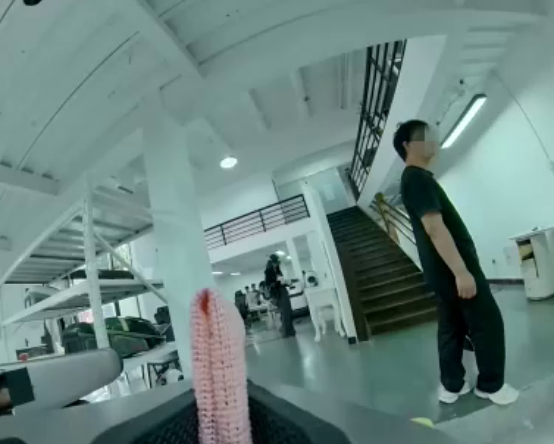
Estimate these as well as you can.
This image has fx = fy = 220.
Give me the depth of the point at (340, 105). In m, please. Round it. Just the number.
5.9
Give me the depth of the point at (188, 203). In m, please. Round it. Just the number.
1.4
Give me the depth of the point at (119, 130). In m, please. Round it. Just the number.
1.6
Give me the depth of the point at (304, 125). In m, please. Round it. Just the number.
6.2
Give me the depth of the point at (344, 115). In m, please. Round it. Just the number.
5.9
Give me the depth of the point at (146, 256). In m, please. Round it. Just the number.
5.1
